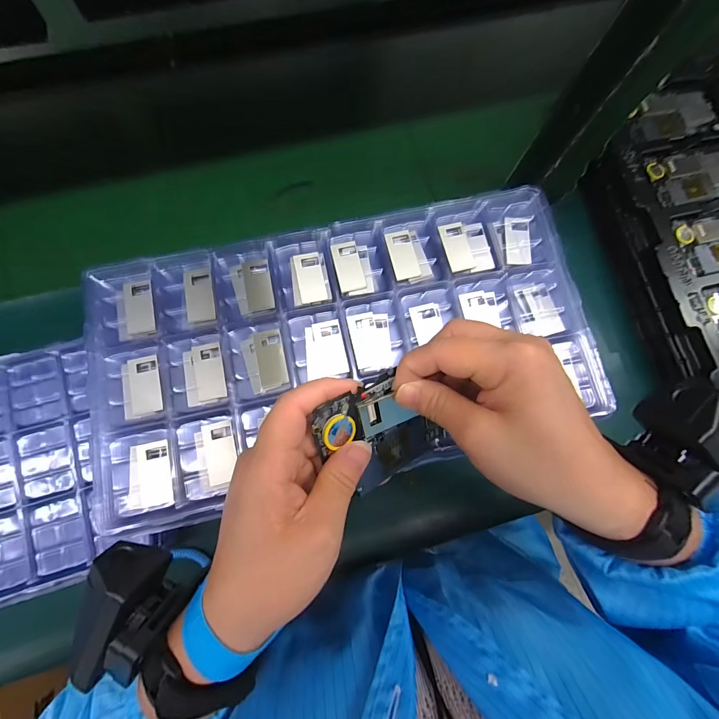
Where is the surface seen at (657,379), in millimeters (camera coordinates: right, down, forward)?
(332, 22, 390)

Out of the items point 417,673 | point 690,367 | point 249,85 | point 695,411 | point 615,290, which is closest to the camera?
point 695,411

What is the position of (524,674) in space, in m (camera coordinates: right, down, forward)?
(0.079, 0.151, 0.168)

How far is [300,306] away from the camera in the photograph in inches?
11.17

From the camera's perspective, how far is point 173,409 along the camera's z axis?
0.859 feet

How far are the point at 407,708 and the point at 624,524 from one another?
0.133 metres

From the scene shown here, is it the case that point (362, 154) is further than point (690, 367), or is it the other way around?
point (362, 154)

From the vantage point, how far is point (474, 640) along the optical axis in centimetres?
18.5

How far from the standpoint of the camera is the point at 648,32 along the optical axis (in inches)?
9.22

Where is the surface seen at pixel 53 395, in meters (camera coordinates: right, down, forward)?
(-0.278, 0.033, 0.318)

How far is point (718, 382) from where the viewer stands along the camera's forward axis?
13.81 inches

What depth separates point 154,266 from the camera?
0.282 m

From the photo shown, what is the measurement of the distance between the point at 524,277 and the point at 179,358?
0.291 m

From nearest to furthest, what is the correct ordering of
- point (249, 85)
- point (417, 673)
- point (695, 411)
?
1. point (695, 411)
2. point (417, 673)
3. point (249, 85)

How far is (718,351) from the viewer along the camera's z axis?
13.98 inches

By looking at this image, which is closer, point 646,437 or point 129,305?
point 646,437

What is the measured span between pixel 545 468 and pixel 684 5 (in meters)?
0.295

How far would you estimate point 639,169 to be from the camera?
1.282 feet

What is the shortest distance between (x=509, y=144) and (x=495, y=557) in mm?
472

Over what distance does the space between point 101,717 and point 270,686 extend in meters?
0.085

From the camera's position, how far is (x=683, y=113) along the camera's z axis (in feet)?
1.376

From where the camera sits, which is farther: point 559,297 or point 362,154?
point 362,154
